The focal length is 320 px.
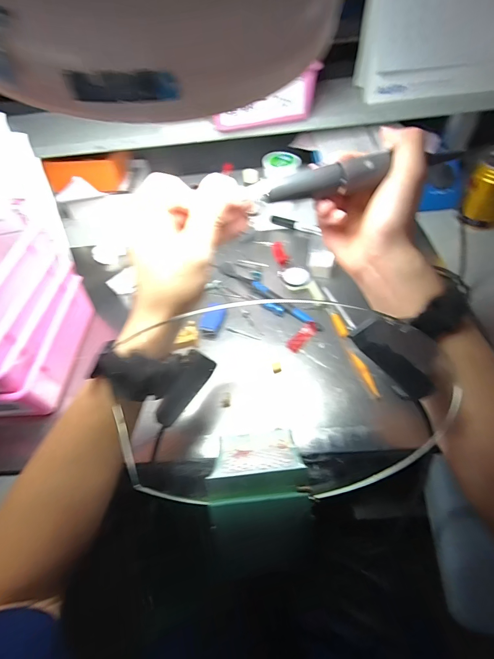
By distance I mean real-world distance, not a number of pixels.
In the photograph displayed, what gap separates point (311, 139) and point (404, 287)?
39.7 cm

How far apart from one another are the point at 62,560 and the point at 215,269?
1.223ft

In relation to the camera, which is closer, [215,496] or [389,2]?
[215,496]

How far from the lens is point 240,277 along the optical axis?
1.564 ft

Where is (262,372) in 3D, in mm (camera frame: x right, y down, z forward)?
(18, 50, 375)

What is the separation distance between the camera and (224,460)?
288mm

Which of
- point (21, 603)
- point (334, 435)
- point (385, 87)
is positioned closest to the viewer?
point (21, 603)

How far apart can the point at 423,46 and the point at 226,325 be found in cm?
46.9

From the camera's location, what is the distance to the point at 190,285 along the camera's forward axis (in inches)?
9.34

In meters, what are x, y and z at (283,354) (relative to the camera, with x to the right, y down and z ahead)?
(0.044, 0.029, 0.385)

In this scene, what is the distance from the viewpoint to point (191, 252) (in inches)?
9.26

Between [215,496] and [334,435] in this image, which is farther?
[334,435]

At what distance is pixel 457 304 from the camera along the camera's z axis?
0.254 metres

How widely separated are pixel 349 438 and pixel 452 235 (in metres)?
0.342

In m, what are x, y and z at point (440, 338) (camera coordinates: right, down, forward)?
(0.149, 0.007, 0.249)

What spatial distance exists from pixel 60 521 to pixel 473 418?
329 mm

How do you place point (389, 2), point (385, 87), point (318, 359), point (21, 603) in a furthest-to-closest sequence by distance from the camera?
point (385, 87)
point (389, 2)
point (318, 359)
point (21, 603)

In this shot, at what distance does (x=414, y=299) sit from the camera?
258 mm

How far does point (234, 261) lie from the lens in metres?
0.494

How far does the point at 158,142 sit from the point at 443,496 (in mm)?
595

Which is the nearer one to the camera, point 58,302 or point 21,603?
point 21,603

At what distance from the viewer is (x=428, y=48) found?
44.5 centimetres

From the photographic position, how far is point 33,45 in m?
0.126
